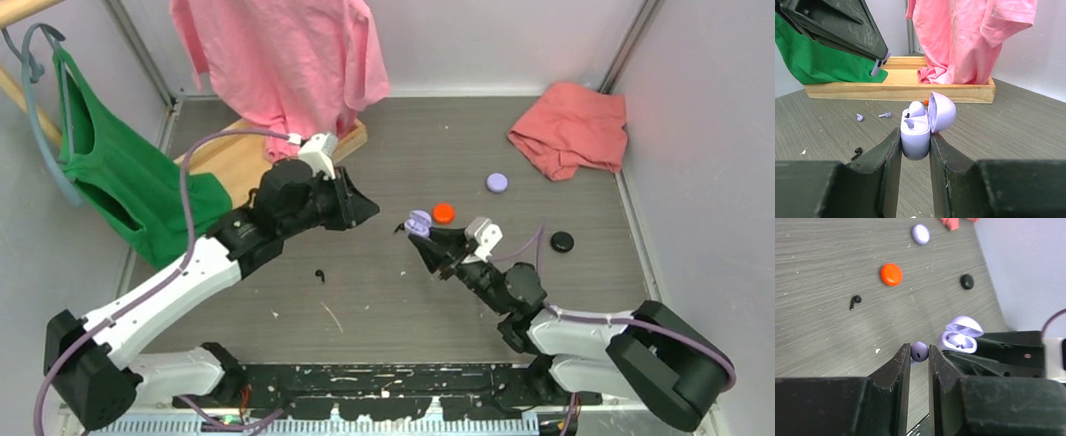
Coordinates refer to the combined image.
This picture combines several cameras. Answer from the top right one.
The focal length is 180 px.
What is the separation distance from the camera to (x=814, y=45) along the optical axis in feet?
1.622

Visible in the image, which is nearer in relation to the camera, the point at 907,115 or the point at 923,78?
the point at 907,115

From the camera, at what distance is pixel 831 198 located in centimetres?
3.8

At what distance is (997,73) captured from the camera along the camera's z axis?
0.640m

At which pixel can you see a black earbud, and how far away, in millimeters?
(857,153), 372 millimeters

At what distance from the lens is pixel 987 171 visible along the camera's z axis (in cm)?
3.3

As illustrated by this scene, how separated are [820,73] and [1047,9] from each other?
2.132 feet

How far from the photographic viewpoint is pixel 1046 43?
0.498 m

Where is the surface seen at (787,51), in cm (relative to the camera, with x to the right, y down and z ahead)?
(-34.0, -15.4, 46.0)

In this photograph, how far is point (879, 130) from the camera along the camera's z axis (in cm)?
43.3

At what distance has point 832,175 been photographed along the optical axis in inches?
1.50

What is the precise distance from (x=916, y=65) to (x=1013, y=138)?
1.447 feet

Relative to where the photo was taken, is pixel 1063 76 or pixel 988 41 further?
pixel 1063 76

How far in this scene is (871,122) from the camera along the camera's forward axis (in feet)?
1.501

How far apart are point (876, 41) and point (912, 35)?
788 mm

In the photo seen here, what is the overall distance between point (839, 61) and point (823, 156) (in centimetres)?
33.4

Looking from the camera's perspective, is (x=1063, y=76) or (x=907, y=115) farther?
(x=1063, y=76)

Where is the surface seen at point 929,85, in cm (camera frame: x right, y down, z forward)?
(3.1, -7.1, 49.6)
